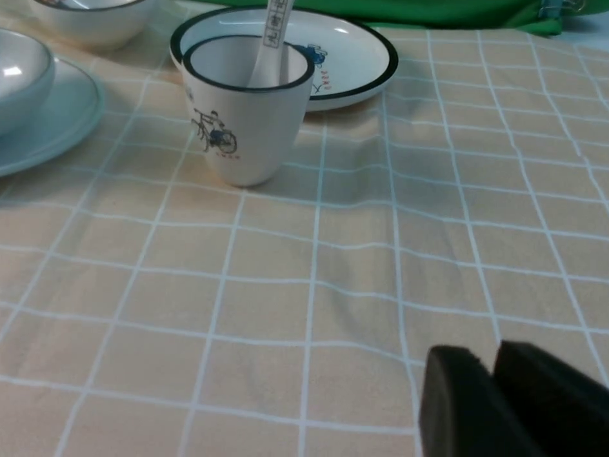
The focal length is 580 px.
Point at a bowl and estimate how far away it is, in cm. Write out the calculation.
Location: (95, 19)
Edges: (40, 20), (149, 20)
Span in the image = 149 - 40 = 109 px
Physical span: about 8.6 cm
Distance from the camera = focal length * physical span / span in the image = 580 * 8.6 / 109 = 45.8 cm
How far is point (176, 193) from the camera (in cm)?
36.9
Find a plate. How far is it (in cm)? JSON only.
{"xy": [353, 54], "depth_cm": 51.7}
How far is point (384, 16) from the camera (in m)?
0.599
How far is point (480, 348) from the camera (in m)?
0.291
